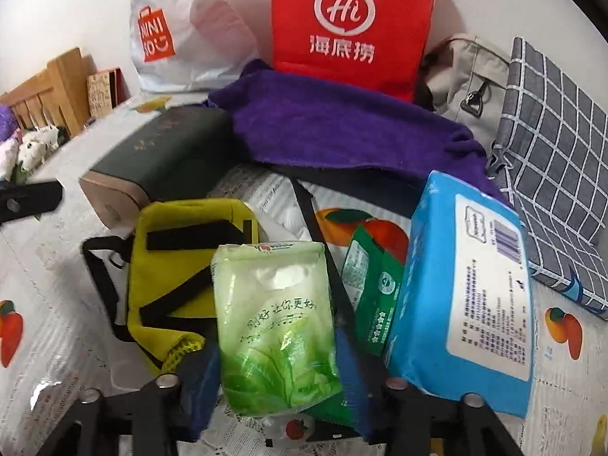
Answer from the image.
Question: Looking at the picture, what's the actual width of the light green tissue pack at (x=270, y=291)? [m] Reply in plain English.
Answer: The light green tissue pack at (x=270, y=291) has a width of 0.044 m.

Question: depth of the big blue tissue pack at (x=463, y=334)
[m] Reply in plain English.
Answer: The big blue tissue pack at (x=463, y=334) appears at a camera distance of 0.102 m.

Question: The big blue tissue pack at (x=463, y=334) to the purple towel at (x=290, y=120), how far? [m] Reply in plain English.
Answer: The straight-line distance between the big blue tissue pack at (x=463, y=334) and the purple towel at (x=290, y=120) is 0.303 m.

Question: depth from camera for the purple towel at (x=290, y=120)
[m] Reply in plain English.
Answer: Relative to the camera, the purple towel at (x=290, y=120) sits at a depth of 0.306 m.

